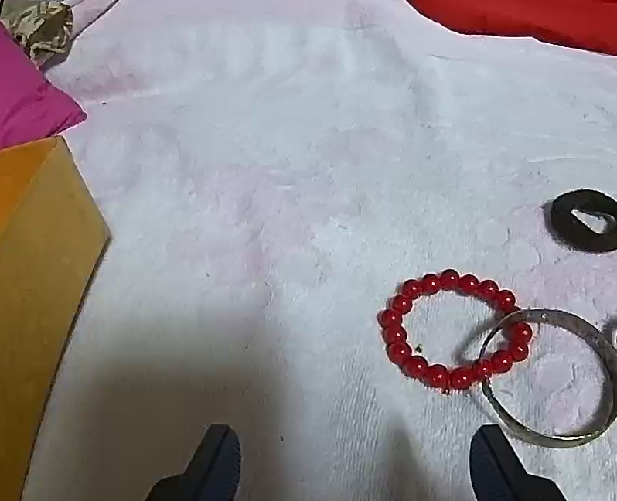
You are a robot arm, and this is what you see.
<question>If you stretched a string from point [567, 307] straight to point [72, 320], how long would it be? Give it in mm. A rough figure will do. Don't use digits.</question>
<answer>two hundred twenty-six millimetres</answer>
<question>Which of these two is further from the camera: point [143, 369], point [177, 226]?</question>
<answer>point [177, 226]</answer>
<question>does point [72, 320] exceed 400 millimetres in distance from the camera</question>
<answer>no</answer>
<question>Give me the range from the camera to point [13, 243]. Give it in mm. A rough figure will do. Don't use digits.</question>
<answer>one hundred fifty-nine millimetres</answer>
<question>Is point [567, 307] more than 85 millimetres from where the picture was taken?</question>
<answer>yes</answer>
